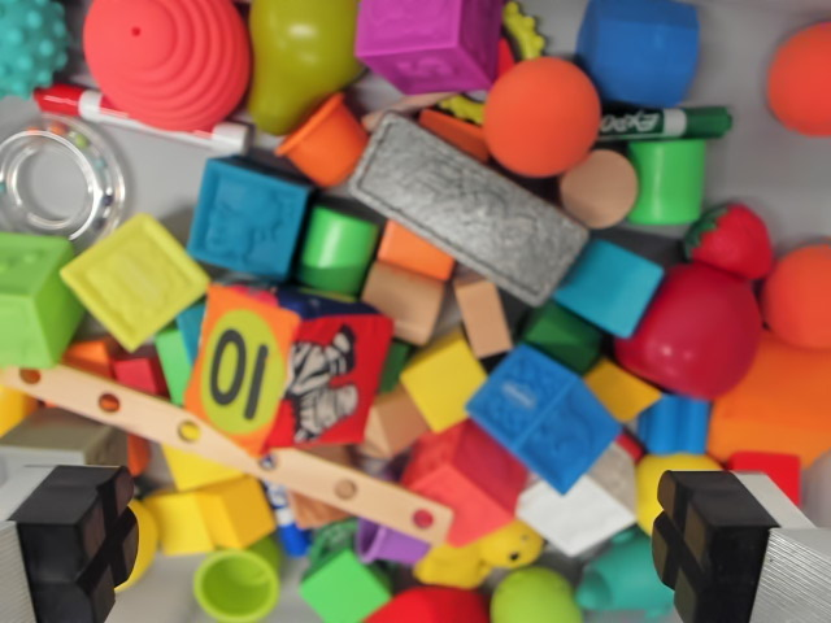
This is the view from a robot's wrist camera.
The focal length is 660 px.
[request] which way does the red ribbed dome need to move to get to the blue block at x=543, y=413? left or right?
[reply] right
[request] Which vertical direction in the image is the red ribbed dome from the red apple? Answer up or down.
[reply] up
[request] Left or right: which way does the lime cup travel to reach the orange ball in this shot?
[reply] right
